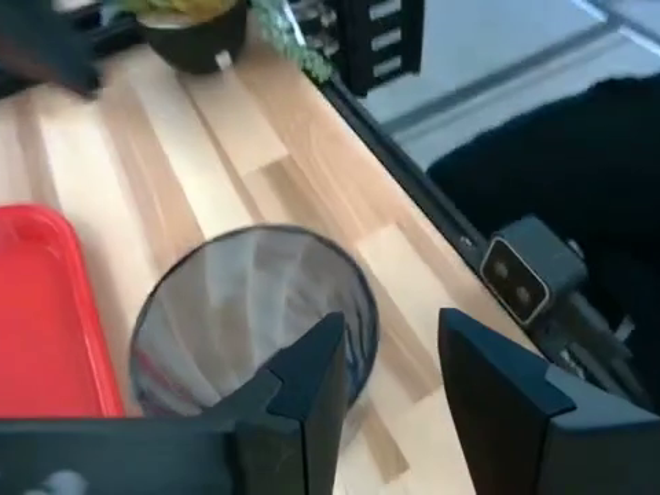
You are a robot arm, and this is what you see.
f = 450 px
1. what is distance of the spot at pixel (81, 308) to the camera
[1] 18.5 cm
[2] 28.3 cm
[2] 28.3 cm
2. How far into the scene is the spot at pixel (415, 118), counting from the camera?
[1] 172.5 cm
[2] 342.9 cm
[1] 172.5 cm
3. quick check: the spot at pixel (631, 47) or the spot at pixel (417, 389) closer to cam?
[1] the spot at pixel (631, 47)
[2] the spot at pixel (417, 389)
[2] the spot at pixel (417, 389)
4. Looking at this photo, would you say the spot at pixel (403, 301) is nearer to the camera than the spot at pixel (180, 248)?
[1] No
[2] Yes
[2] Yes
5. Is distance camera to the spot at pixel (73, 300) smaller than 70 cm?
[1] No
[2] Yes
[2] Yes
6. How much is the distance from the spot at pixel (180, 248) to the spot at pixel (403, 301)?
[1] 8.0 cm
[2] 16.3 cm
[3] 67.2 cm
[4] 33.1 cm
[2] 16.3 cm
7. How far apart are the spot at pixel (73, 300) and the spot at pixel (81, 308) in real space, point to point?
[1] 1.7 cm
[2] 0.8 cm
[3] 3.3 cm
[3] 3.3 cm
